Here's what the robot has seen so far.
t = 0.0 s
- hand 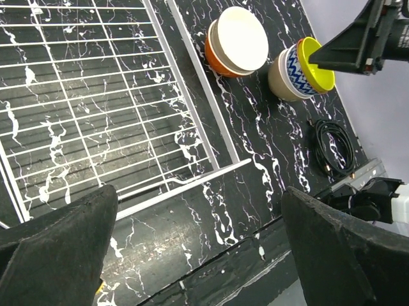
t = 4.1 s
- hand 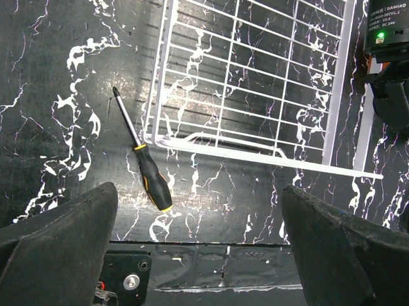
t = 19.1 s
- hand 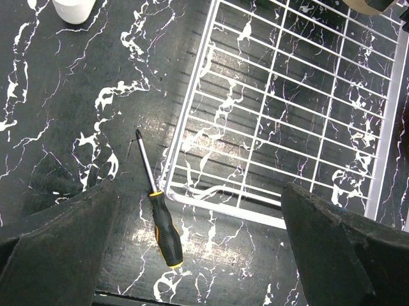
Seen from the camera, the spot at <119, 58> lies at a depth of 310 millimeters.
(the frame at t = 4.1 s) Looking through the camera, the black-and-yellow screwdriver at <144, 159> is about 325 millimeters away.
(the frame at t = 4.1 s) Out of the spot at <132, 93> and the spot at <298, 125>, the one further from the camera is the spot at <298, 125>.
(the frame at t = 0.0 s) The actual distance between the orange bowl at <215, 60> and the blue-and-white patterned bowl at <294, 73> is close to 161 millimeters.
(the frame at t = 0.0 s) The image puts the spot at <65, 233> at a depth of 90 millimeters.
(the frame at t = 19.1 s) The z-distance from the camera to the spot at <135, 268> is 306 millimeters.
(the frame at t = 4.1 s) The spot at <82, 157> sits 311 millimeters from the camera.
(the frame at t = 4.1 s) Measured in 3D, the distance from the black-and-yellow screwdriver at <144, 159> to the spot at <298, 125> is 243 millimeters.
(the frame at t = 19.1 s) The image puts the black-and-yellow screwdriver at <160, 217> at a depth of 299 millimeters.
